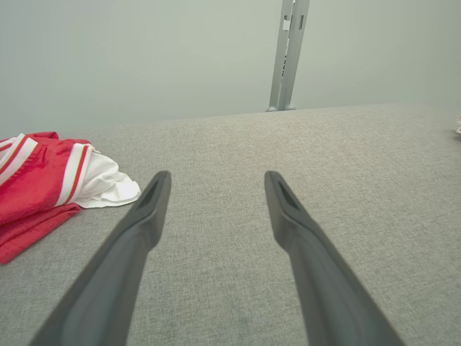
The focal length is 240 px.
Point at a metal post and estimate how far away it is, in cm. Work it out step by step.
Location: (286, 58)
Edges: (275, 54), (300, 57)
Size in pixels = sqrt((300 - 275)^2 + (57 - 54)^2) = 25 px
Physical size ≈ 7.7 cm
Depth = focal length * physical size / size in pixels = 240 * 7.7 / 25 = 73.9 cm
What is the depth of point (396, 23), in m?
0.685
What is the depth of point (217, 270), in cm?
18.5
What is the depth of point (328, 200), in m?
0.240
